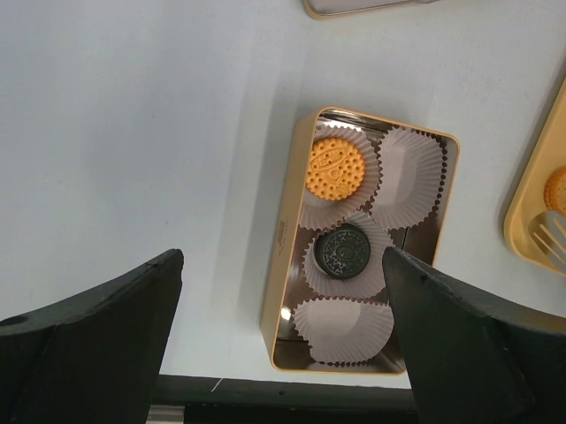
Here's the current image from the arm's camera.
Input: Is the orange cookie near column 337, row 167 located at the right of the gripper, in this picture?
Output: yes
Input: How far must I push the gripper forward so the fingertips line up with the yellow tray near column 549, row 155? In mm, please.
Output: 170 mm
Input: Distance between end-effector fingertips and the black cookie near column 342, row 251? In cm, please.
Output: 13.8 cm
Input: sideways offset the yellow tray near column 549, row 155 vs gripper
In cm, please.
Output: right by 25.5 cm
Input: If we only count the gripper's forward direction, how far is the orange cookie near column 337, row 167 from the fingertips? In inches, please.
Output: 4.4 in
